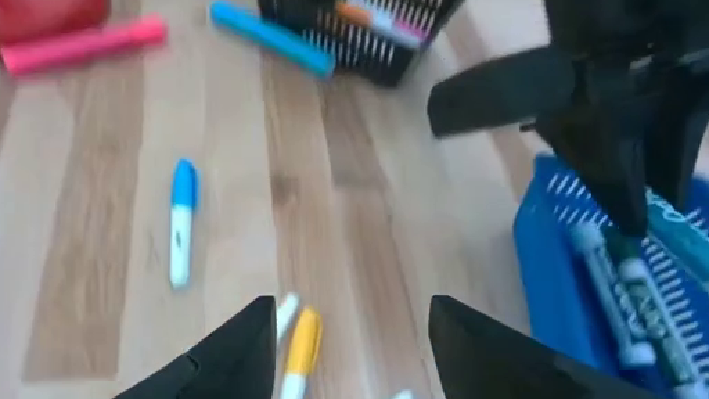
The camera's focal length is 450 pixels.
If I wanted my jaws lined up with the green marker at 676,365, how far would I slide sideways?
right: 19.0cm
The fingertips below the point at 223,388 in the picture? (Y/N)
N
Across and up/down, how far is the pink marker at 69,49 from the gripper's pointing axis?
left: 19.1cm, up: 6.9cm
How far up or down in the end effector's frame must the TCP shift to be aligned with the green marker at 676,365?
down: 9.8cm
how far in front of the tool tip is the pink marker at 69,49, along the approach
26.4cm
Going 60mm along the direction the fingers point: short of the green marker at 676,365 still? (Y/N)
Y
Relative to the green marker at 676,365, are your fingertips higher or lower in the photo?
higher
